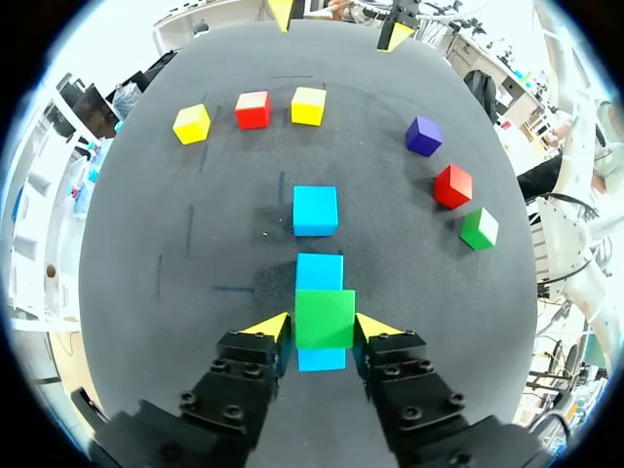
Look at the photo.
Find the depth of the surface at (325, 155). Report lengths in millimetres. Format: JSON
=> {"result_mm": 185}
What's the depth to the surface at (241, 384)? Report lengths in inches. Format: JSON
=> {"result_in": 2.1}
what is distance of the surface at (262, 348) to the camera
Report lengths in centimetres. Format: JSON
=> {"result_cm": 6.9}
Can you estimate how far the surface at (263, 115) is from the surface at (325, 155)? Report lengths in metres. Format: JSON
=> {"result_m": 0.075}
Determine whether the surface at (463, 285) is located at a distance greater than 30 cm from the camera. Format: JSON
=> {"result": false}
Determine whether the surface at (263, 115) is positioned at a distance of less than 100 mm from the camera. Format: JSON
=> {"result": false}
